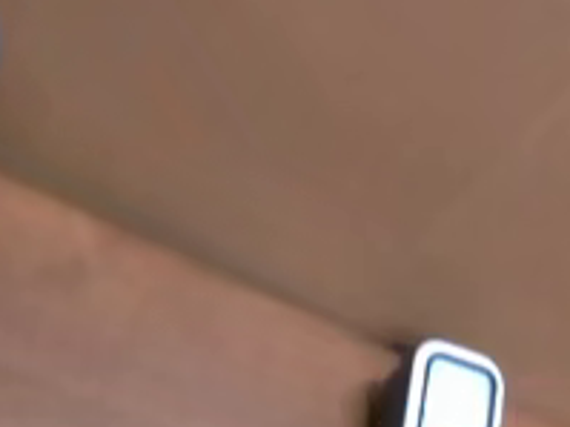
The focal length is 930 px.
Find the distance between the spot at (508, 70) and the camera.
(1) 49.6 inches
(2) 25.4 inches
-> 2
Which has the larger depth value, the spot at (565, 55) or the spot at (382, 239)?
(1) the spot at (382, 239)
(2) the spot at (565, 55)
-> 1
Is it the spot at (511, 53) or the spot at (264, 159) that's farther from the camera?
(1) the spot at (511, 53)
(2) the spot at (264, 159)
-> 2
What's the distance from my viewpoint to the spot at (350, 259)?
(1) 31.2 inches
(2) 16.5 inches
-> 1
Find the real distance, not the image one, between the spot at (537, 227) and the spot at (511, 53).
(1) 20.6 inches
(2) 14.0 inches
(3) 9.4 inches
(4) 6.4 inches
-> 4
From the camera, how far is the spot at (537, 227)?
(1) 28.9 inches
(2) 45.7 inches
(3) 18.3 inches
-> 1
